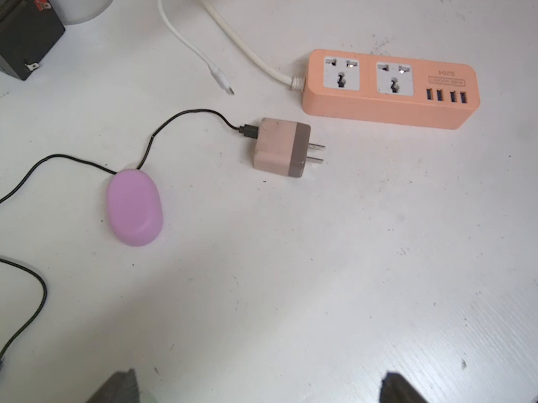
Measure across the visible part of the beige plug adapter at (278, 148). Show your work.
Real span ≈ 4.5 cm
Opposite edges: (275, 173), (283, 120)
Span in pixels = sqrt((283 - 275)^2 + (173 - 120)^2) = 54 px
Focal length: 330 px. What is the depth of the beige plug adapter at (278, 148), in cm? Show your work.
Depth = focal length * real span / span in pixels = 330 * 4.5 / 54 = 27.5 cm
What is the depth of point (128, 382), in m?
0.090
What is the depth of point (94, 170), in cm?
29.8
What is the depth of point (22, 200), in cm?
28.7
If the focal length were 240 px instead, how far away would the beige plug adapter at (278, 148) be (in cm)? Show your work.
Depth = focal length * real span / span in pixels = 240 * 4.5 / 54 = 20.0 cm
